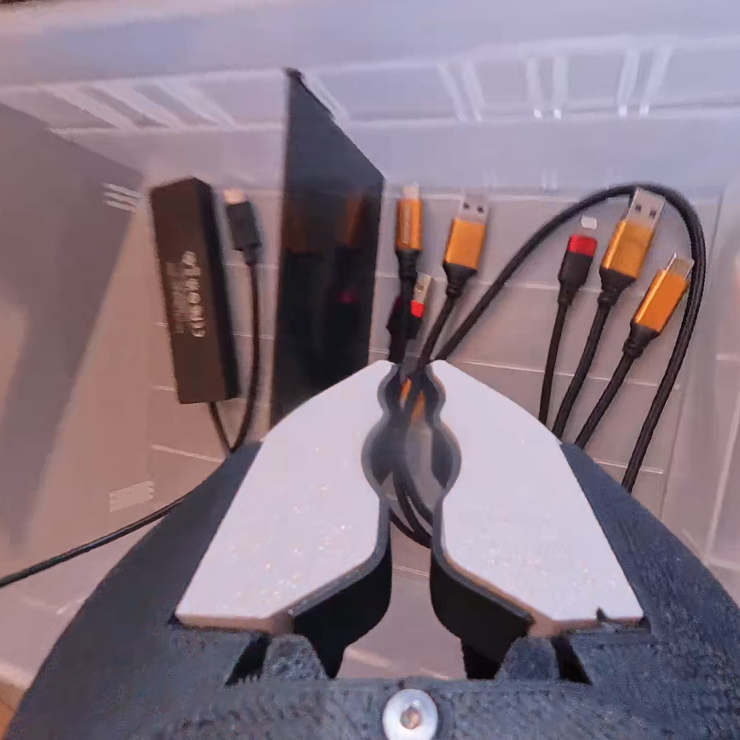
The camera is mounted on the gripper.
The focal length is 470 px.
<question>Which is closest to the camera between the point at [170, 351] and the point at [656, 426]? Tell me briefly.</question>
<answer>Should be the point at [656, 426].</answer>
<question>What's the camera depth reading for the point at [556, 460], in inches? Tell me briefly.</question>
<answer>Estimated at 3.4 inches.</answer>
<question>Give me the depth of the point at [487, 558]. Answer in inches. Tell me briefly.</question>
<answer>2.7 inches, roughly.</answer>
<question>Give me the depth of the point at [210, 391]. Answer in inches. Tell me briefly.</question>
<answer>9.5 inches or so.</answer>
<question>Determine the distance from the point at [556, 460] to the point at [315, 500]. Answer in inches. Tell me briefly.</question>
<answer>Roughly 1.8 inches.</answer>
